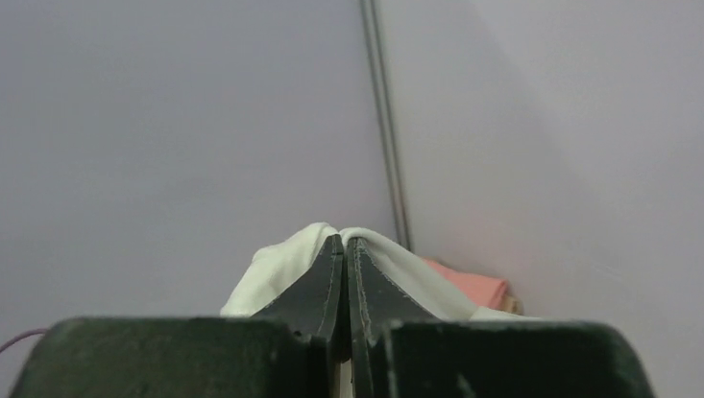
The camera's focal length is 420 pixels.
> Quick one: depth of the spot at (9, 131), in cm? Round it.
Approximately 59 cm.
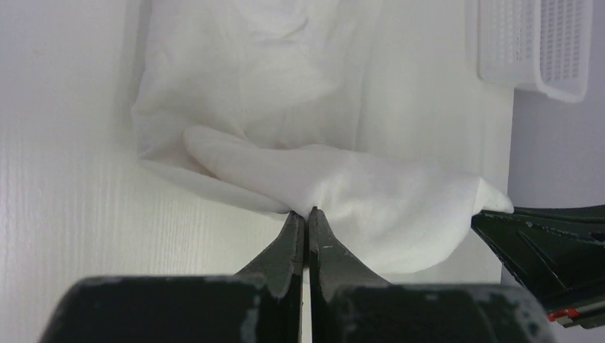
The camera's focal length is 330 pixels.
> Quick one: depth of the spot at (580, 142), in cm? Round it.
Approximately 63 cm.
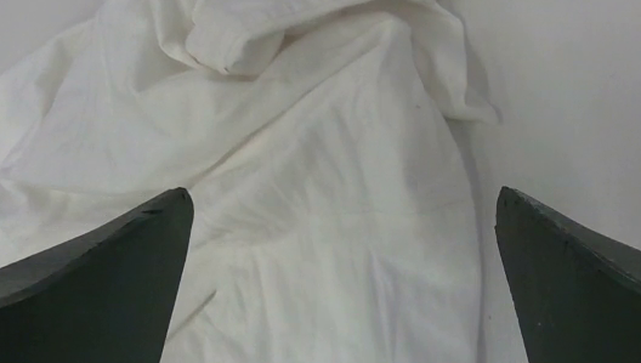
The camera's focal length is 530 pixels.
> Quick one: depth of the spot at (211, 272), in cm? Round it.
Approximately 31 cm.
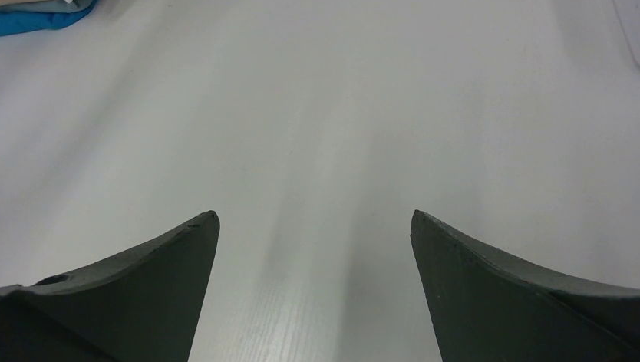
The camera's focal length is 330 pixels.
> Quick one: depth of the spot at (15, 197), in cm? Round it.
Approximately 35 cm.
